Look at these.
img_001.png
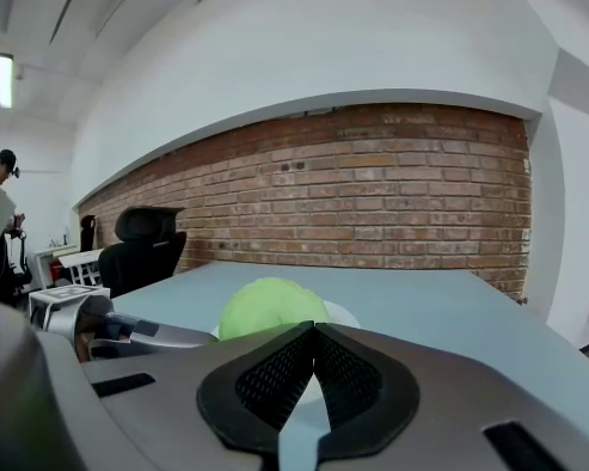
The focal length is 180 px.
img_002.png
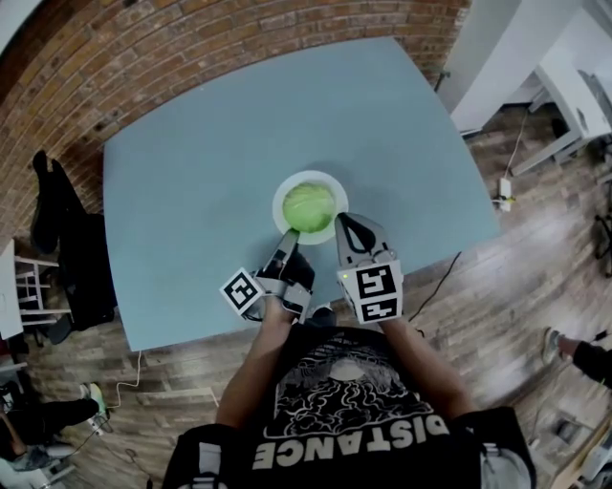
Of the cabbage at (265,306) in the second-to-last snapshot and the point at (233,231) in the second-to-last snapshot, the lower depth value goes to the cabbage at (265,306) in the second-to-last snapshot.
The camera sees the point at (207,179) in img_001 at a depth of 911 mm.
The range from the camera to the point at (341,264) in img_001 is 713 mm.
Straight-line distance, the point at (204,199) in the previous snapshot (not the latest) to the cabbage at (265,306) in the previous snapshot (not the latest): 966 mm.
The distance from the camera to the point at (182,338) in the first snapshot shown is 119 mm.
